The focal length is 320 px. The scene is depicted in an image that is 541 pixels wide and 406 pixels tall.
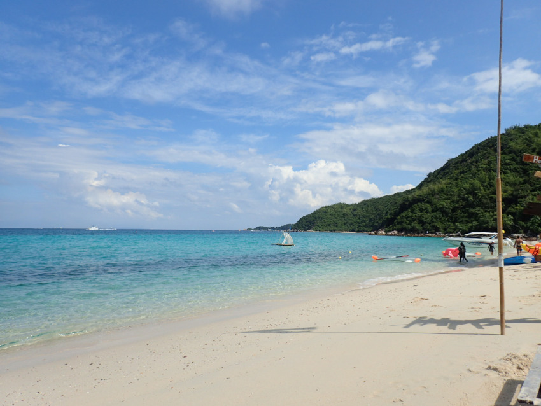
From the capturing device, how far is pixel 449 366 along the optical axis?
15.0 feet

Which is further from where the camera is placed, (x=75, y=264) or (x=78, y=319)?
(x=75, y=264)

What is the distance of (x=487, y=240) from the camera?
3900cm

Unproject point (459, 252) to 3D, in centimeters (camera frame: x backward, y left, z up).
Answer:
(-2616, -1539, -402)

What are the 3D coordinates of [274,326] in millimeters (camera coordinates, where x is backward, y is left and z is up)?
(-7879, -102, -3042)

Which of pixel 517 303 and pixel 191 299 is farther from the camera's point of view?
pixel 191 299

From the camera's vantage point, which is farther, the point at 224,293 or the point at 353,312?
the point at 224,293

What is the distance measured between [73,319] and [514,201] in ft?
260

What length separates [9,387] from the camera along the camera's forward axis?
5.18 m

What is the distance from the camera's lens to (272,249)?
4506 centimetres

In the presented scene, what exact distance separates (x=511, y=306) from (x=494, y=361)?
14.5 feet

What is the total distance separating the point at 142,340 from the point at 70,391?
2.65 m

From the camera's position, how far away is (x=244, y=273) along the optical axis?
19.7m

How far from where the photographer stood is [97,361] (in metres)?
6.18

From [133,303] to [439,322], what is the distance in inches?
385

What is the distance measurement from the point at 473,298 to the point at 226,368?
804 centimetres

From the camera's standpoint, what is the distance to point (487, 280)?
1348cm

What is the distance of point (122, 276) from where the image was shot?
18312 mm

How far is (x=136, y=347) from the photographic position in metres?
6.94

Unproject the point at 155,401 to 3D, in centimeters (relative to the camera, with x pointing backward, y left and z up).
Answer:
(-421, 151, -261)

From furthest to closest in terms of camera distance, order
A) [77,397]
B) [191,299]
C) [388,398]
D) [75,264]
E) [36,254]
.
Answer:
[36,254] → [75,264] → [191,299] → [77,397] → [388,398]

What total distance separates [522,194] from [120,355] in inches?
3075

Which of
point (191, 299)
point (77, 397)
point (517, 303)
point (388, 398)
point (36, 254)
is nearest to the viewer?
point (388, 398)
